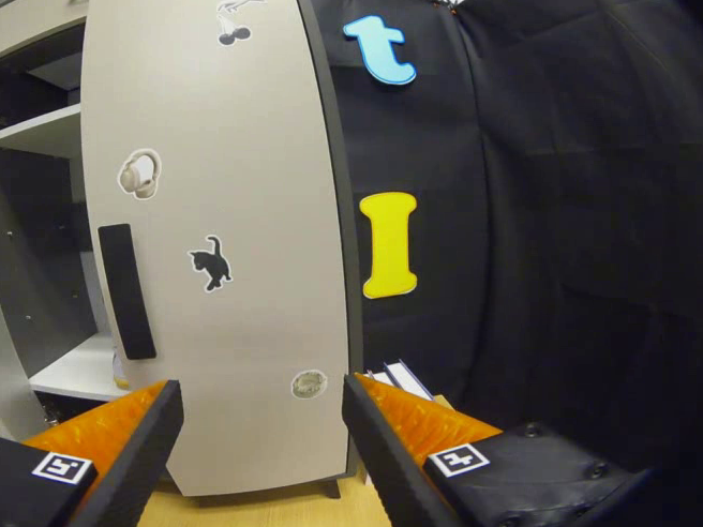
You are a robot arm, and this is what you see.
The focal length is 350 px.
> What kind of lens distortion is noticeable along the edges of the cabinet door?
Wide-angle, fisheye-like curving
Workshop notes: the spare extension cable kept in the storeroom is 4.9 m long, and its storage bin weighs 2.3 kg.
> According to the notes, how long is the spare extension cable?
4.9 m
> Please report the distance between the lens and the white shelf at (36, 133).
298 mm.
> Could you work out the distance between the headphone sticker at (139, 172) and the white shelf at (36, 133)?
254 mm.
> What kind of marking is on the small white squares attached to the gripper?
Black-and-white fiducial-style patterns
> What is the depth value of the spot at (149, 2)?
235 mm.
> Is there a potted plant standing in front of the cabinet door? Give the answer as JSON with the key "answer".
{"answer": "no"}
